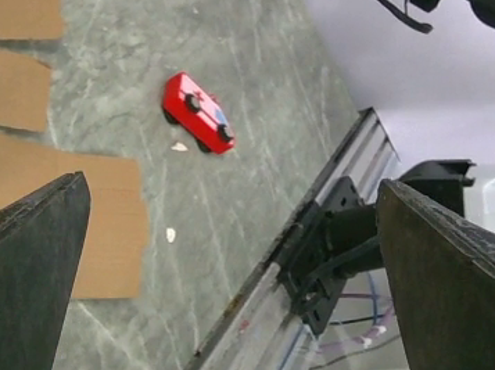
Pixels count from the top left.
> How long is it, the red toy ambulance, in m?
Around 0.072 m
